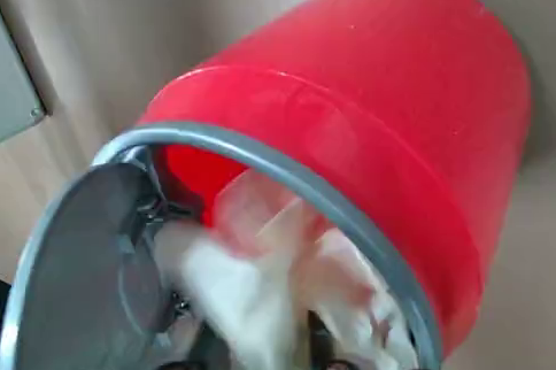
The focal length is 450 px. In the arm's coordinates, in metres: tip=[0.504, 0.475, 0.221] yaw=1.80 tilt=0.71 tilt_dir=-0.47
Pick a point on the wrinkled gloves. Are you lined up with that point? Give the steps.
Wrinkled gloves: at (256, 287)
Where the gripper would land if lowered straight down: (268, 330)
Gap right in the picture ~ -0.006 m
Gap up in the picture ~ 0.016 m
Picture right, in the arm's axes = (cos(yaw), sin(yaw)) = (cos(1.80), sin(1.80)) = (-0.227, 0.974)
Picture up, in the arm's axes = (-sin(yaw), cos(yaw)) = (-0.974, -0.227)
Move = gap right * picture right + gap up * picture up = -0.006 * (-0.227, 0.974) + 0.016 * (-0.974, -0.227) = (-0.014, -0.009) m
Goal = tip + move = (0.504, 0.475) + (-0.014, -0.009) = (0.490, 0.466) m
Length of the move = sqrt((-0.014)**2 + (-0.009)**2) = 0.017 m
Lined up (within 0.02 m)? 0.017 < 0.02, so yes
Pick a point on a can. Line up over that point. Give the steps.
Can: at (406, 103)
Where the gripper would land if lowered straight down: (268, 330)
Gap right in the picture ~ 0.018 m
Gap up in the picture ~ 0.060 m
Picture right, in the arm's axes = (cos(yaw), sin(yaw)) = (cos(1.80), sin(1.80)) = (-0.227, 0.974)
Picture up, in the arm's axes = (-sin(yaw), cos(yaw)) = (-0.974, -0.227)
Move = gap right * picture right + gap up * picture up = 0.018 * (-0.227, 0.974) + 0.060 * (-0.974, -0.227) = (-0.063, 0.004) m
Goal = tip + move = (0.504, 0.475) + (-0.063, 0.004) = (0.441, 0.479) m
Length of the move = sqrt((-0.063)**2 + 0.004**2) = 0.063 m
Lined up already (within 0.02 m)? 0.063 >= 0.02, so no
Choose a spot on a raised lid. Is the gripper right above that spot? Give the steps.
Raised lid: at (74, 287)
Where the gripper would land if lowered straight down: (268, 330)
Gap right in the picture ~ -0.057 m
Gap up in the picture ~ 0.020 m
Picture right, in the arm's axes = (cos(yaw), sin(yaw)) = (cos(1.80), sin(1.80)) = (-0.227, 0.974)
Picture up, in the arm's axes = (-sin(yaw), cos(yaw)) = (-0.974, -0.227)
Move = gap right * picture right + gap up * picture up = -0.057 * (-0.227, 0.974) + 0.020 * (-0.974, -0.227) = (-0.007, -0.060) m
Goal = tip + move = (0.504, 0.475) + (-0.007, -0.060) = (0.497, 0.415) m
Length of the move = sqrt((-0.007)**2 + (-0.060)**2) = 0.060 m
Lined up (within 0.02 m)? 0.060 >= 0.02, so no
